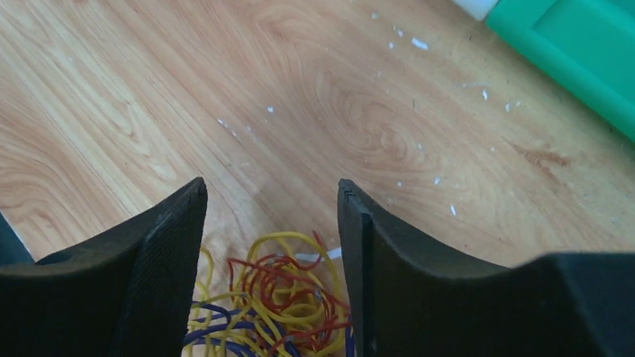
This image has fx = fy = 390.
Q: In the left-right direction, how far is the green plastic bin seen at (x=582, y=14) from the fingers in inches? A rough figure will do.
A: 4 inches to the right
